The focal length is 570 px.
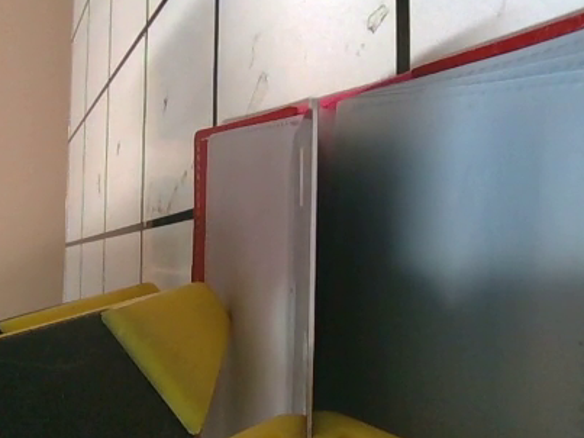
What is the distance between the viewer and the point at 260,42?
0.165m

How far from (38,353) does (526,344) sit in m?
0.093

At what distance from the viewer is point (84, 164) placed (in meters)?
0.455

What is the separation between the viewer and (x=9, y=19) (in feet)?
1.984

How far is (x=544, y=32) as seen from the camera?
7.8cm

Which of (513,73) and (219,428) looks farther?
(219,428)

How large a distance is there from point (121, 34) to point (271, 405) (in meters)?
0.287

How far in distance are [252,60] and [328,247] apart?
77 mm

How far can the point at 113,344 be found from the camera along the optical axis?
4.81 inches

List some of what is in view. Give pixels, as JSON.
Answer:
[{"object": "thin credit card", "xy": [309, 276]}]

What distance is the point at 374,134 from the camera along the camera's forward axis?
0.103 metres

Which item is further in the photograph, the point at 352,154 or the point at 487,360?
the point at 352,154

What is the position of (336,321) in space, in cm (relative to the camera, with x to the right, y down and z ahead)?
(0.9, 2.0, 11.2)

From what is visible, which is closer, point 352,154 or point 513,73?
point 513,73

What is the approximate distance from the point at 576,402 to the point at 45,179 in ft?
2.022

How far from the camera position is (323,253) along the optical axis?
0.384ft

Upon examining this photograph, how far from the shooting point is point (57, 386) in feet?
0.379

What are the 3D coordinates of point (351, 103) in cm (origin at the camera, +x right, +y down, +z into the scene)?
(1.1, -2.2, 11.1)
